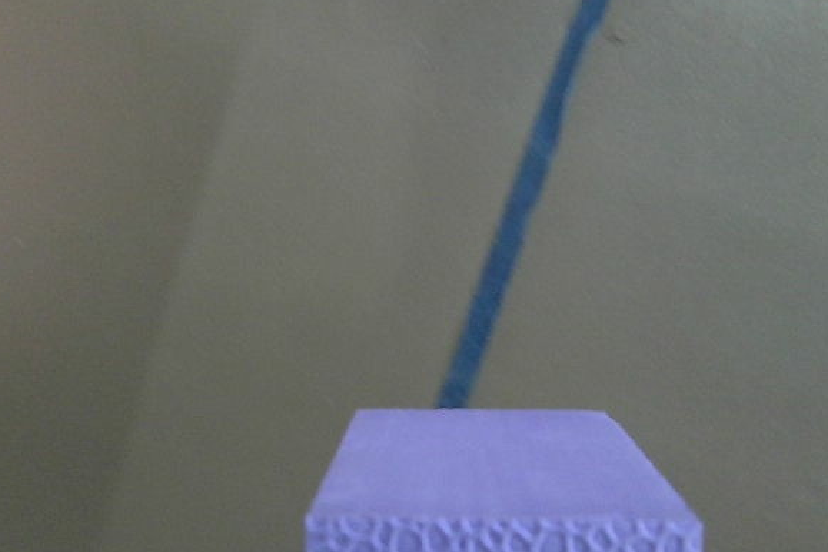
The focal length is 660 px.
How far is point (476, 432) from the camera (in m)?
0.127
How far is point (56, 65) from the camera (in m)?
0.256
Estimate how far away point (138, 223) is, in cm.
24.8
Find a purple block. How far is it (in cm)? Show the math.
Position in the image: (452, 515)
Endpoints: (308, 516), (694, 516)
Apparent size = 694 - 308 = 386 px
Physical size ≈ 5.3 cm
Distance from the camera = focal length × physical size / apparent size = 660 × 5.3 / 386 = 9.1 cm
